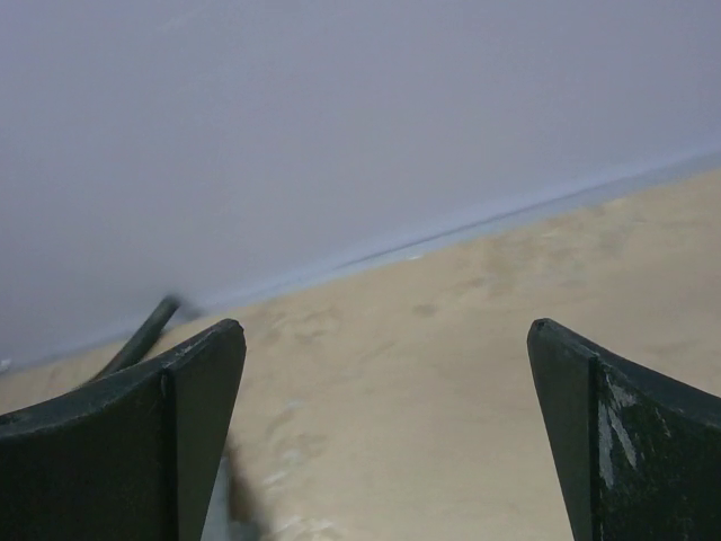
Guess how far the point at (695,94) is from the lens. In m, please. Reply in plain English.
Seen from the camera, the point at (695,94) lies at a depth of 0.396 meters.
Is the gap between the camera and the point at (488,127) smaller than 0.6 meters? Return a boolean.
True
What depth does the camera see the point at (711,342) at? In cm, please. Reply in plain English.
Along the camera's viewing axis, the point at (711,342) is 33.7 centimeters out.
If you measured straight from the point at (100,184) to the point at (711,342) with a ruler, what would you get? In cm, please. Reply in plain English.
The estimated distance from the point at (711,342) to the point at (100,184) is 55.5 centimeters.
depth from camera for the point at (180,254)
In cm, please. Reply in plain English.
The point at (180,254) is at a depth of 58.0 centimeters.
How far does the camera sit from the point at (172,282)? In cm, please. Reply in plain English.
The point at (172,282) is at a depth of 62.2 centimeters.
